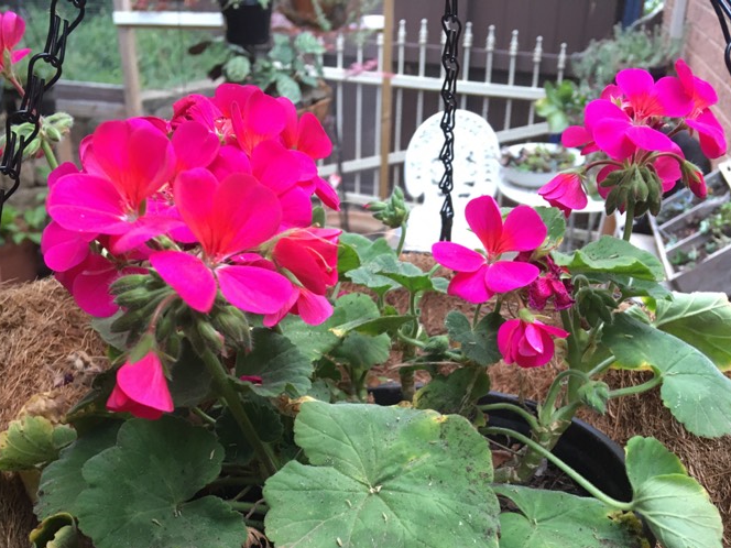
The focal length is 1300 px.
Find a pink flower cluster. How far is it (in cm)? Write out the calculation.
Location: (198, 216)
Edges: (46, 252), (324, 183)
Size in pixels = √((324 − 46)² + (252 − 183)²) = 286 px
Real size ≈ 11.4 cm
Depth = focal length × real size / size in pixels = 1300 × 11.4 / 286 = 51.8 cm
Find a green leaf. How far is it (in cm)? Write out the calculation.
Location: (385, 503)
Edges: (266, 481), (495, 527)
Size in pixels = √((495 − 266)² + (527 − 481)²) = 234 px
Real size ≈ 10.3 cm
Depth = focal length × real size / size in pixels = 1300 × 10.3 / 234 = 57.2 cm
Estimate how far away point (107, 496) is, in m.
0.600
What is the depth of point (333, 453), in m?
0.589
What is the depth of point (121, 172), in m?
0.514
